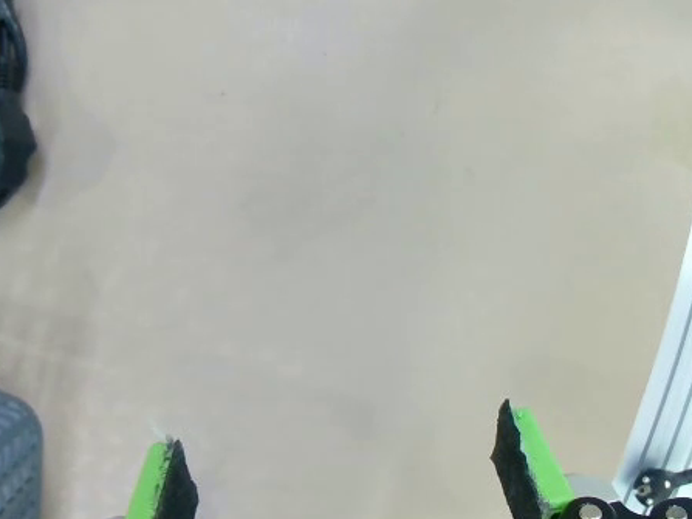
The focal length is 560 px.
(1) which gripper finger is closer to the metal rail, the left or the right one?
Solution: the right one
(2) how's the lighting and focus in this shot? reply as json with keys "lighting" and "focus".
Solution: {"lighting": "bright", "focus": "slightly soft"}
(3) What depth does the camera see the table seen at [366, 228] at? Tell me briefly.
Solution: Depth: 25.6 centimetres.
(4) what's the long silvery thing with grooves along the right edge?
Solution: it looks like a metal rail, probably an aluminum extrusion.
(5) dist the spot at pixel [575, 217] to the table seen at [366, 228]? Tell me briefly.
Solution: Estimated: 10.6 centimetres.
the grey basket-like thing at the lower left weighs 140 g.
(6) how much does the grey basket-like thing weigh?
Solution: it weighs 140 g.
